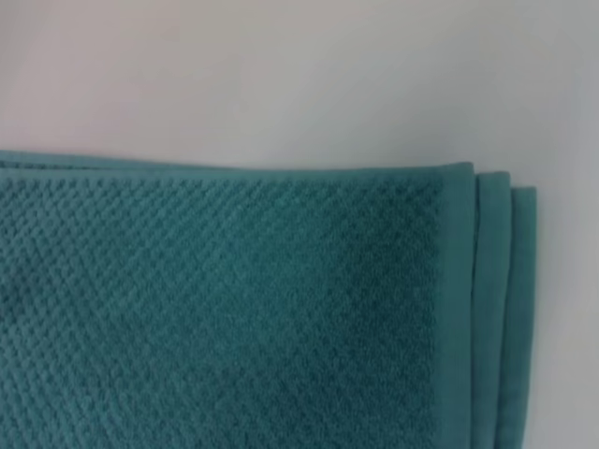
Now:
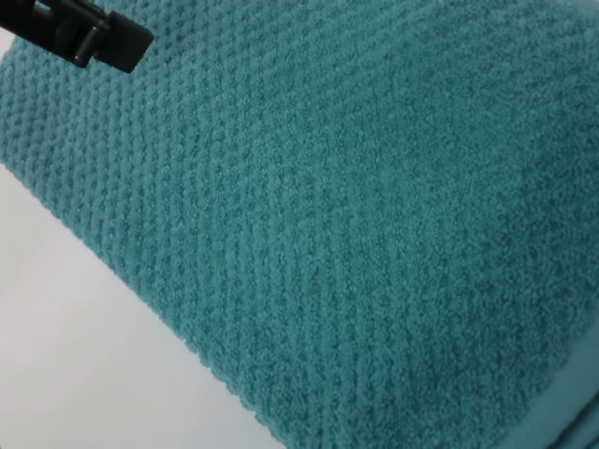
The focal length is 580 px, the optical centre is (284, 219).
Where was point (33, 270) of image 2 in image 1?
out of view
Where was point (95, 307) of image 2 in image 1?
out of view
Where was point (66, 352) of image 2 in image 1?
out of view
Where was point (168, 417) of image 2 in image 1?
out of view
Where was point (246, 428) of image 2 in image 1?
out of view
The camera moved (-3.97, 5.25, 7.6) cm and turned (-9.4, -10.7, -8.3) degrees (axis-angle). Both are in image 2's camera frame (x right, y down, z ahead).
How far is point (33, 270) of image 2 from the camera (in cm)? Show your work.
In image 1: out of view, so can't triangulate
Estimated depth ≈ 26.1 cm
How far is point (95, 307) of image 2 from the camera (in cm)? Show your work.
In image 1: out of view, so can't triangulate
Estimated depth ≈ 25.1 cm
